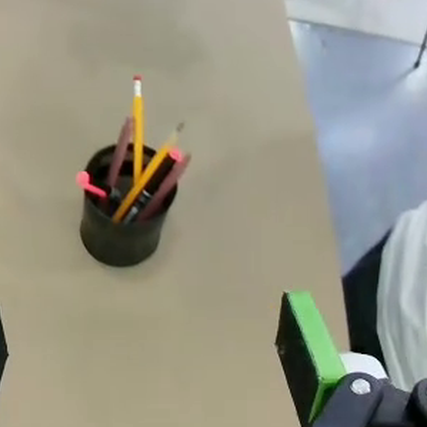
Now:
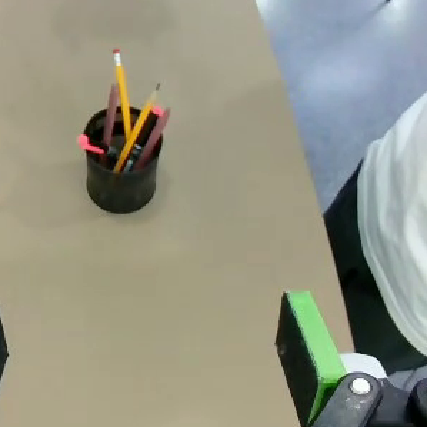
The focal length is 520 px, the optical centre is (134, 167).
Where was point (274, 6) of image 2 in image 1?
[303, 58]
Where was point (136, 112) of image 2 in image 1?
[150, 152]
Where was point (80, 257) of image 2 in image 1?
[62, 312]
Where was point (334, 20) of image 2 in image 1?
[360, 81]
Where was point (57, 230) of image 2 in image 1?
[40, 276]
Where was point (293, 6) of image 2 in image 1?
[320, 61]
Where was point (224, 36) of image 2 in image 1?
[258, 80]
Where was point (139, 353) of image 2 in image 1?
out of view
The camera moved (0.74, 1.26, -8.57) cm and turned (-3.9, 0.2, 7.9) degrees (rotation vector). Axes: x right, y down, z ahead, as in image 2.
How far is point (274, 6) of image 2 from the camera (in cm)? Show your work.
In image 1: (303, 58)
Lens distortion: too large to triangulate
Depth ≈ 213.7 cm
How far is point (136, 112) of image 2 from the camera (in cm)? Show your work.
In image 1: (150, 152)
Lens distortion: small
Without the rotation = (150, 152) rotated by (3.9, -0.2, -7.9) degrees = (144, 115)
Shift in x = 144 - 136 = 8 px, too small to triangulate
Depth ≈ 59.2 cm
